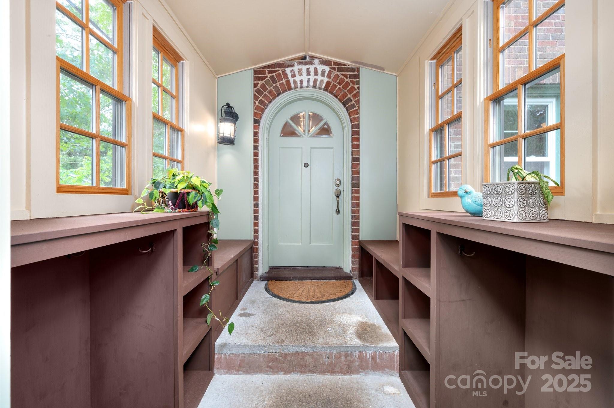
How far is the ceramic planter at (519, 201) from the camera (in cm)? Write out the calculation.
Opposite edges: (482, 204), (547, 204)
True span ≈ 26.8 cm
Span in the image = 547 − 482 = 65 px
Focal length ≈ 240 px
Distance from the camera = focal length × true span ÷ span in the image = 240 × 26.8 ÷ 65 = 99.0 cm
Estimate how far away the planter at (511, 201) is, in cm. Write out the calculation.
Opposite edges: (482, 203), (547, 204)
True span ≈ 26.6 cm
Span in the image = √((547 − 482)² + (204 − 203)²) = 65 px
Distance from the camera = focal length × true span ÷ span in the image = 240 × 26.6 ÷ 65 = 98.2 cm
